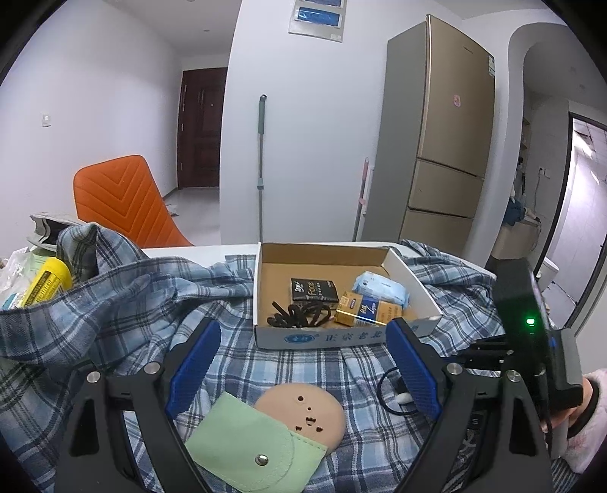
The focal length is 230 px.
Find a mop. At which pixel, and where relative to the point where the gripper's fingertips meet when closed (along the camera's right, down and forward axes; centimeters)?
[261, 163], offset (-24.4, -57.1, 113.7)

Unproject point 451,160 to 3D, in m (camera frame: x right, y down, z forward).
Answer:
(0.735, -0.471, 0.915)

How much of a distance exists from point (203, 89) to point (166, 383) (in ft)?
13.955

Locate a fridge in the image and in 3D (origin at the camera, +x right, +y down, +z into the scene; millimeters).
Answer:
(440, 140), at (648, -543, 861)

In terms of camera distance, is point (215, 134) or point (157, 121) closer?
point (157, 121)

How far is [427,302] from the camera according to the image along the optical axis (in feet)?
0.981

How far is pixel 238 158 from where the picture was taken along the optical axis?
1.240 m

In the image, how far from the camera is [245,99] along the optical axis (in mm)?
1075

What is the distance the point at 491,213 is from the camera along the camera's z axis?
3.936 ft

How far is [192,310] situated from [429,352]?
0.254m

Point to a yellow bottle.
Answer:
(46, 284)

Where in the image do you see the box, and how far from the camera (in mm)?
[342, 336], 245 mm

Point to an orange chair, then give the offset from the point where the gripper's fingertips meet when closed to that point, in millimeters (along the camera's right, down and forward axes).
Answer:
(121, 201), offset (-626, -223, 479)

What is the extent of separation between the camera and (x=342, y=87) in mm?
1115

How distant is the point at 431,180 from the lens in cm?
95.9

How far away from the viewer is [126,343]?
0.612ft

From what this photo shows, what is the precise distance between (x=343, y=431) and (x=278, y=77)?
1.473 meters

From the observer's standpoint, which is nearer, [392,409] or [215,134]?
[392,409]

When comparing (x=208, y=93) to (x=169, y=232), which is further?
(x=208, y=93)

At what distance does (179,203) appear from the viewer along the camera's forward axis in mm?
3002

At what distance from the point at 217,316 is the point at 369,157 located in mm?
1401

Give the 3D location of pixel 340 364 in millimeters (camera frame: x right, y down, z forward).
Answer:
(41, 121, 238)
